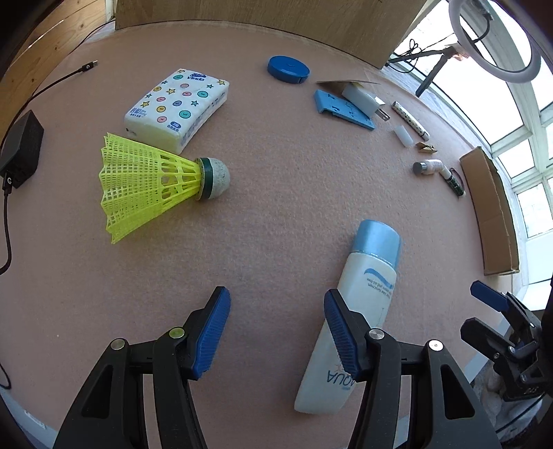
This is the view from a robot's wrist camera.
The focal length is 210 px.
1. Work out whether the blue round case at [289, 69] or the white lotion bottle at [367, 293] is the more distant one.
The farther one is the blue round case.
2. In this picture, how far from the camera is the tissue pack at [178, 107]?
The tissue pack at [178, 107] sits about 114 millimeters away.
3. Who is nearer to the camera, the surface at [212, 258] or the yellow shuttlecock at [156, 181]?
The yellow shuttlecock at [156, 181] is nearer.
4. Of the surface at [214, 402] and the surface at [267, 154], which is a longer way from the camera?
the surface at [267, 154]
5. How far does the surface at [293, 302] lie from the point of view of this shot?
It's about 134 millimeters away.
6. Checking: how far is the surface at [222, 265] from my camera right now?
Its depth is about 127 millimeters.
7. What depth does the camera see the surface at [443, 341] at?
Close to 171 millimeters.
